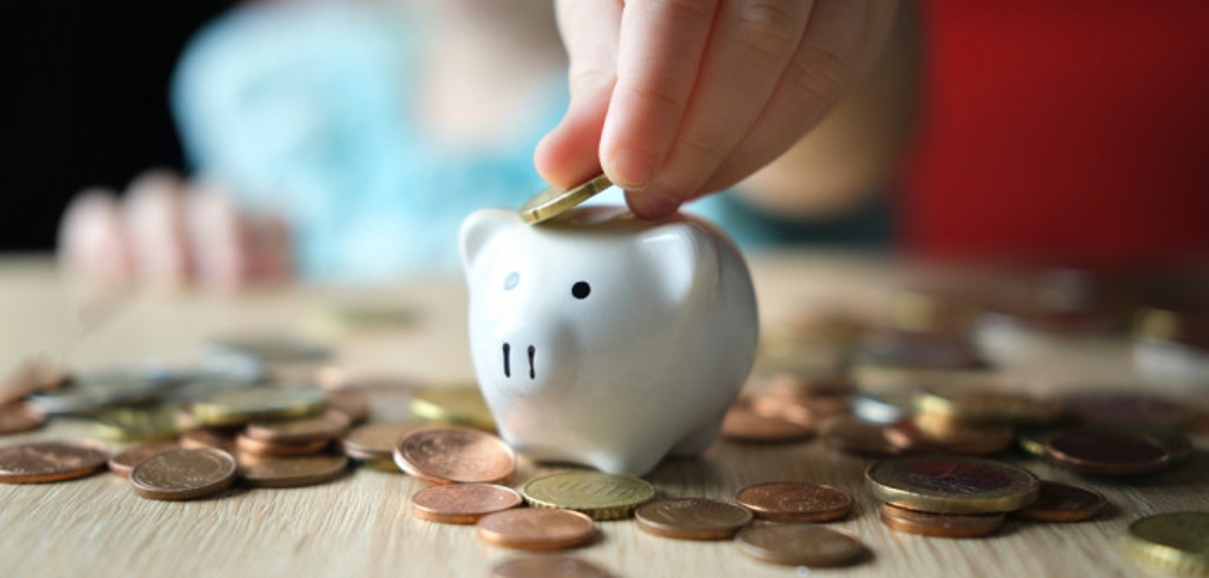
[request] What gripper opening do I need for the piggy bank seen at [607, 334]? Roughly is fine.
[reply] 4 cm
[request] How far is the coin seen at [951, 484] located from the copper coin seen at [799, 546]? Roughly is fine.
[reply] 3 cm
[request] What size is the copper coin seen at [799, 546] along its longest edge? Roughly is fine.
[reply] 2 cm
